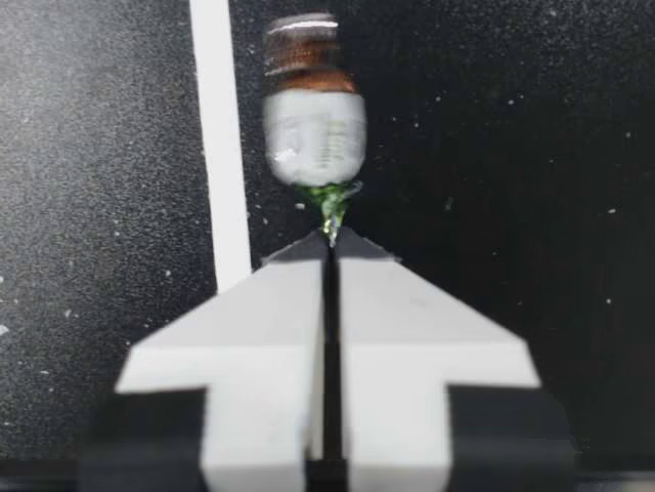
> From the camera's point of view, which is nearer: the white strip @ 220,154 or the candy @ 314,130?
the candy
